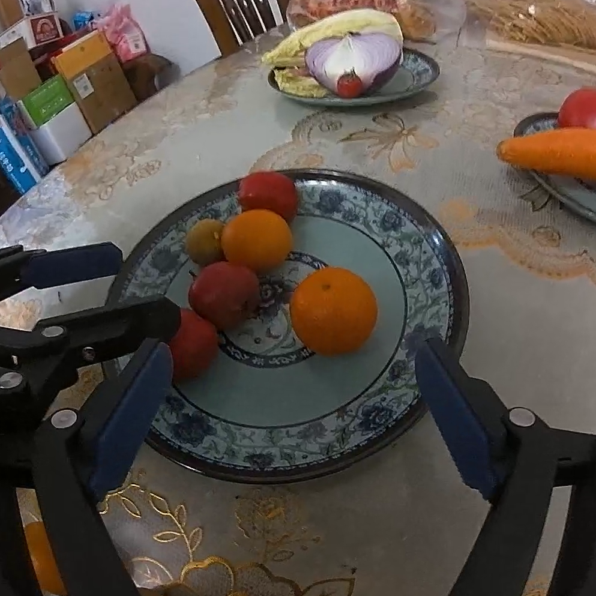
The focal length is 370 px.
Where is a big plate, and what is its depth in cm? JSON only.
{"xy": [416, 71], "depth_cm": 33.7}
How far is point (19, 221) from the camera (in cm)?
29.0
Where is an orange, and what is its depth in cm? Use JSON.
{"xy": [332, 307], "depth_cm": 13.5}
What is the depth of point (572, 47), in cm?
38.5
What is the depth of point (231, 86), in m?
0.407
